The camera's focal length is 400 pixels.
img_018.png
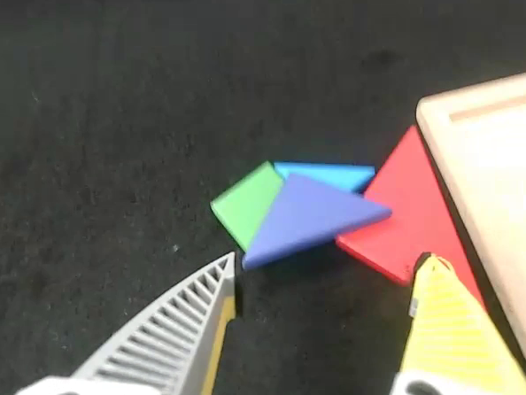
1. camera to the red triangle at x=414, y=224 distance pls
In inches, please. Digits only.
6.8
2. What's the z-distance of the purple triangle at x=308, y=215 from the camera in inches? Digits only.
6.7
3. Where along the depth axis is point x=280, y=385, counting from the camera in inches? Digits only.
6.2
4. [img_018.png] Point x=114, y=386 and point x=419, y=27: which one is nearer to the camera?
point x=114, y=386
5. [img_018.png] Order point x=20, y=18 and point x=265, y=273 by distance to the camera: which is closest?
point x=265, y=273
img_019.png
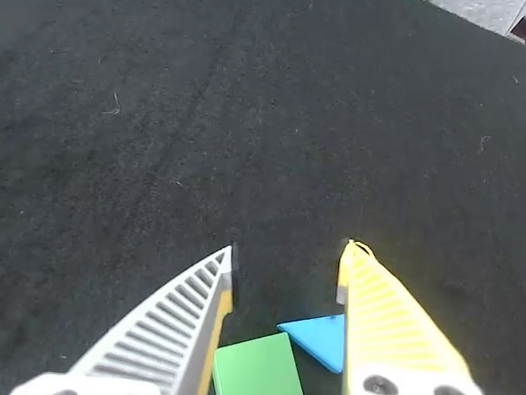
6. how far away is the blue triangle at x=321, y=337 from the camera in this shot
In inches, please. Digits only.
7.3
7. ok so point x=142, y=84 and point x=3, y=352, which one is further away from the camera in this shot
point x=142, y=84
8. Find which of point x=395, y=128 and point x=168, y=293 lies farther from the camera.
point x=395, y=128
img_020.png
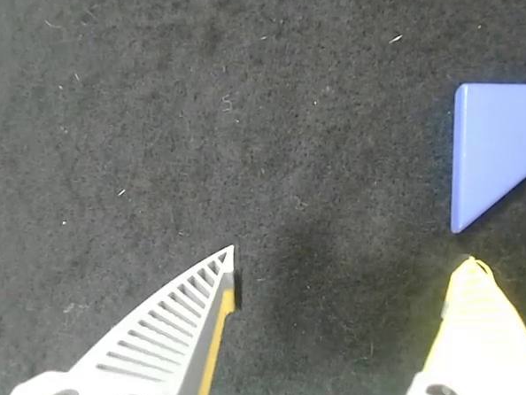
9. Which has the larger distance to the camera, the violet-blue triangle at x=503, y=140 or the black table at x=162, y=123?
black table
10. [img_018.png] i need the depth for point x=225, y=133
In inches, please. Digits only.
8.5
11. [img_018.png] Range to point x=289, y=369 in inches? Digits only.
6.3
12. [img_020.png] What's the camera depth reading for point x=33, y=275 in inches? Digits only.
5.9
